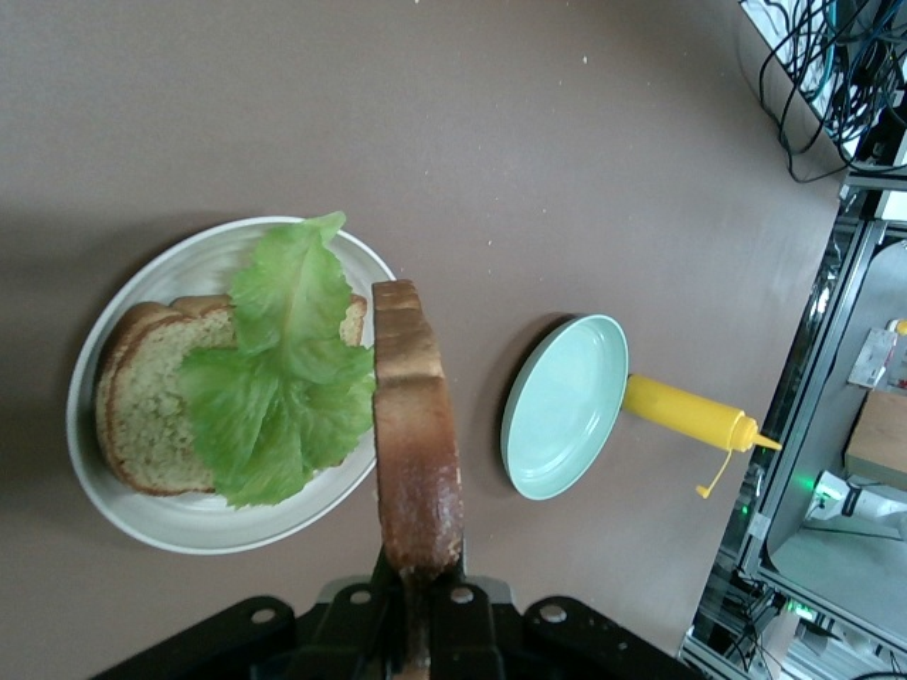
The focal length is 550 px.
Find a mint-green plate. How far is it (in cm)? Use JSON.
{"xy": [561, 410], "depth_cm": 59.1}
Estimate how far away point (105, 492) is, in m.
0.267
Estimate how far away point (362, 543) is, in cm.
43.8
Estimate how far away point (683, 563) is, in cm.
118.0
